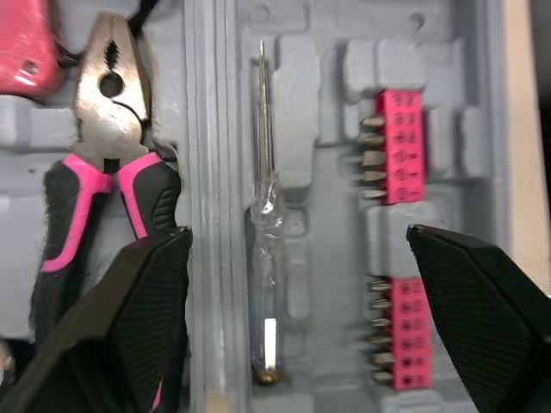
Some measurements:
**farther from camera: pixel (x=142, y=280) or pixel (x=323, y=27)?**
Pixel (x=323, y=27).

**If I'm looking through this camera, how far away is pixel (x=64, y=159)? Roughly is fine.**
121 mm.

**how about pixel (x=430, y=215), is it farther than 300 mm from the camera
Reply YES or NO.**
NO.

